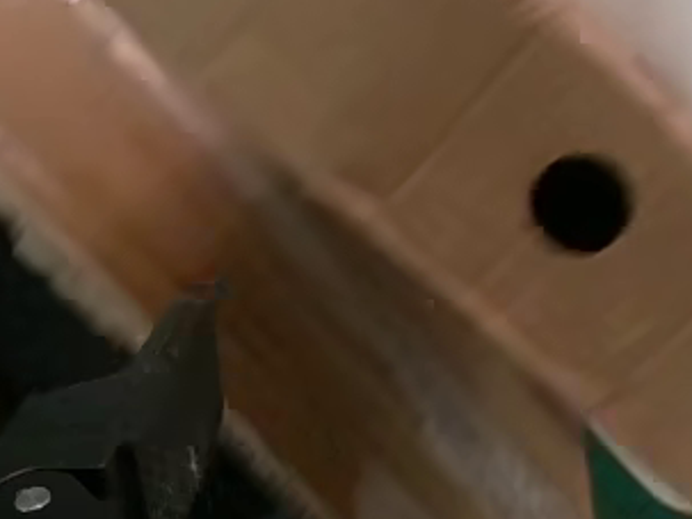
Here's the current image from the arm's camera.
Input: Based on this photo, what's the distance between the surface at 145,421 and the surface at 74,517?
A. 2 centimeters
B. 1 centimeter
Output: A
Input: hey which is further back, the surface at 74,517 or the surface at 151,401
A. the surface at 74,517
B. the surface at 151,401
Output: B
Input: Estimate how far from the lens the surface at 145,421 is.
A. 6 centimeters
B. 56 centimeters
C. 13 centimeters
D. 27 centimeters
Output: C
